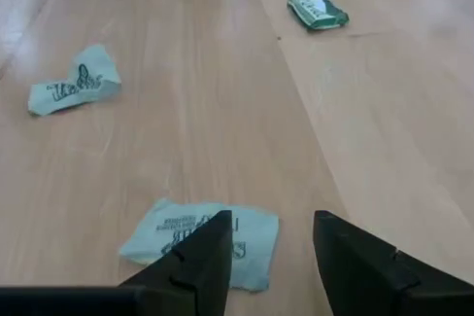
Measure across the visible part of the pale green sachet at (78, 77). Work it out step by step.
Real size ~ 5.3 cm
Edge pixels: (30, 94), (114, 66)
Apparent size = sqrt((114 - 30)**2 + (94 - 66)**2) = 89 px
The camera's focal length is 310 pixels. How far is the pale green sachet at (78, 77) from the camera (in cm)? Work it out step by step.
Depth = focal length * real size / apparent size = 310 * 5.3 / 89 = 18.5 cm
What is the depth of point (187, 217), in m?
0.133
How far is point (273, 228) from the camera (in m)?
0.128
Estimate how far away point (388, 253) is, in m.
0.073
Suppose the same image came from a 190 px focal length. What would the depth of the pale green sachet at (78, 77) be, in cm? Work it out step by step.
Depth = focal length * real size / apparent size = 190 * 5.3 / 89 = 11.3 cm
